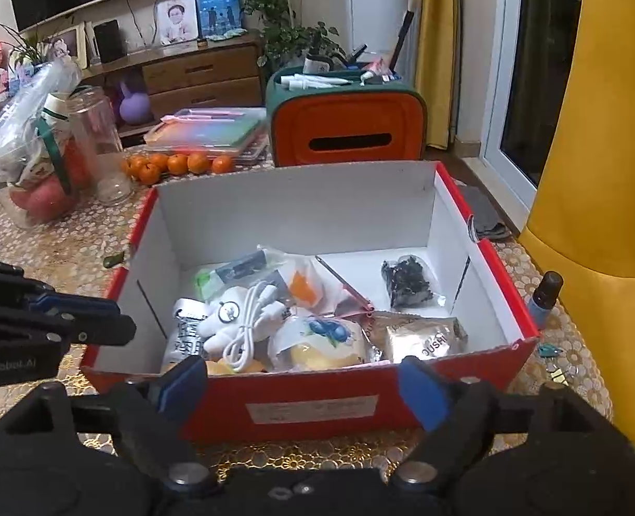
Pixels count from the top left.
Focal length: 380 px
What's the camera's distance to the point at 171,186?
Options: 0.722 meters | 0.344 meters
0.344 meters

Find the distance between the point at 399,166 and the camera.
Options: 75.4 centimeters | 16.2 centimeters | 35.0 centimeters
35.0 centimeters

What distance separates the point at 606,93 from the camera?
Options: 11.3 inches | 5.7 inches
11.3 inches

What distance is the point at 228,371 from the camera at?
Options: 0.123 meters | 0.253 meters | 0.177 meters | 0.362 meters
0.253 meters

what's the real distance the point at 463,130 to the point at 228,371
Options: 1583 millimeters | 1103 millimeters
1583 millimeters

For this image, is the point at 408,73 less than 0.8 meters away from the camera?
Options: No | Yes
No

